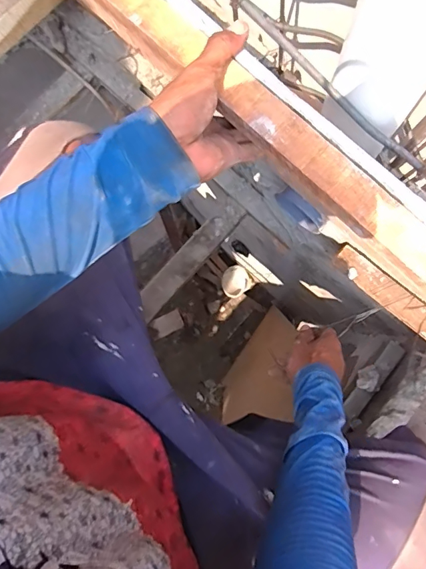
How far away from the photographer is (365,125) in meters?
0.376

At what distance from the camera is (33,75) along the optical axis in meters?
1.241

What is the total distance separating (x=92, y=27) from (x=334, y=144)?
0.737 metres

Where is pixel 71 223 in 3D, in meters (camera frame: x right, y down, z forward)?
(-0.096, -0.049, 0.329)

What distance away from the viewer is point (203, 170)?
34.2cm

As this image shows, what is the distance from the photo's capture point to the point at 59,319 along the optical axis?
50.7cm

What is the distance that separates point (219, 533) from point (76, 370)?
8.70 inches

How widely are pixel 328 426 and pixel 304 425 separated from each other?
2.5cm

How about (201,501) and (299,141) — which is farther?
(201,501)

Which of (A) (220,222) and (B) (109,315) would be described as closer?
(B) (109,315)

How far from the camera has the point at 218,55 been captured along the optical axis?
0.333 metres

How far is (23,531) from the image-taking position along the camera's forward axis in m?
0.283

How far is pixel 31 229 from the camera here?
326mm

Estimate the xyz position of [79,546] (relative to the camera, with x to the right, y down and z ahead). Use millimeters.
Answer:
(-76, 158, 309)

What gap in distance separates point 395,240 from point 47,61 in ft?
3.991

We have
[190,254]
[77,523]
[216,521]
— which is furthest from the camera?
[190,254]

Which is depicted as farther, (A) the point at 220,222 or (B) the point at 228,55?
(A) the point at 220,222

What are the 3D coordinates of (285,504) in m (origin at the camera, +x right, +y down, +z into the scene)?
(0.072, 0.191, 0.411)

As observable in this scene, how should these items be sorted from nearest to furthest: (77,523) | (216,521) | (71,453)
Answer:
1. (77,523)
2. (71,453)
3. (216,521)

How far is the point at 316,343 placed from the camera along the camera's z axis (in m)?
0.547

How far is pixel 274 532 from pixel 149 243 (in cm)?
261.2

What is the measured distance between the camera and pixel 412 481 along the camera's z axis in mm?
437

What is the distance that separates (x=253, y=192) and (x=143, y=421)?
583 mm
